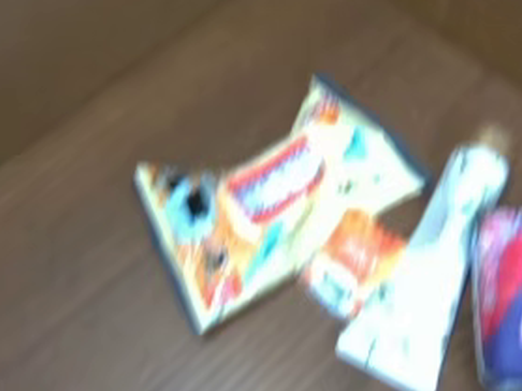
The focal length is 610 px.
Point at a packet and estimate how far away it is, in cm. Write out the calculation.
Location: (242, 219)
Opposite edges: (161, 254), (381, 125)
Size in the image = √((381 − 161)² + (254 − 125)²) = 255 px
Actual size ≈ 21.1 cm
Depth = focal length × actual size / size in the image = 610 × 21.1 / 255 = 50.5 cm
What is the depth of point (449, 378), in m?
0.441
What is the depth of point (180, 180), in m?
0.476
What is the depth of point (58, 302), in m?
0.508
